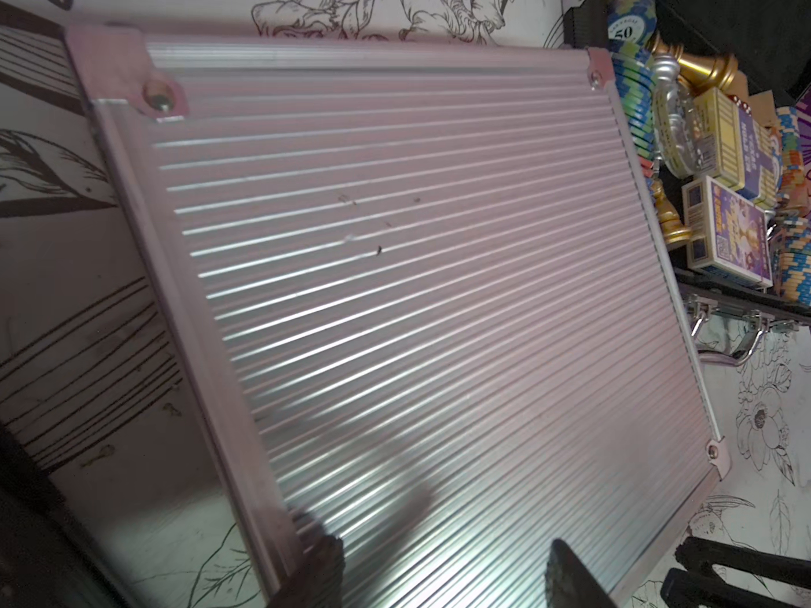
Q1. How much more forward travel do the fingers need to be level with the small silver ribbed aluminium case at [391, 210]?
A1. 6.0 centimetres

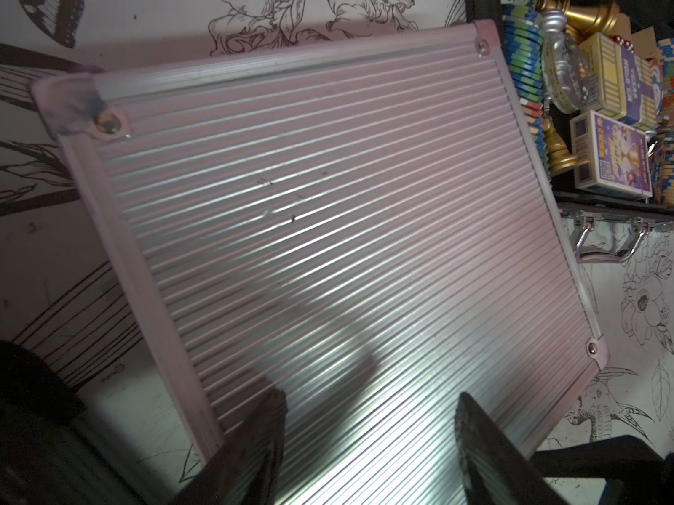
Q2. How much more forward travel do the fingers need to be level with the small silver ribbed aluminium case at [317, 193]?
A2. 4.7 centimetres

